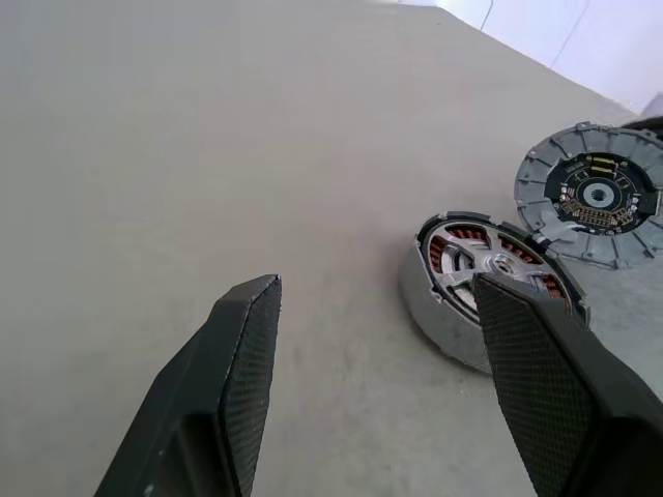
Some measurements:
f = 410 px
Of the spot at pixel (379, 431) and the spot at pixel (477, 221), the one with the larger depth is the spot at pixel (477, 221).
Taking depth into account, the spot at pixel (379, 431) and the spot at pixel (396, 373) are 1.1 inches apart.
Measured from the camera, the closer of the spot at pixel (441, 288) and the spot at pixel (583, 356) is the spot at pixel (583, 356).
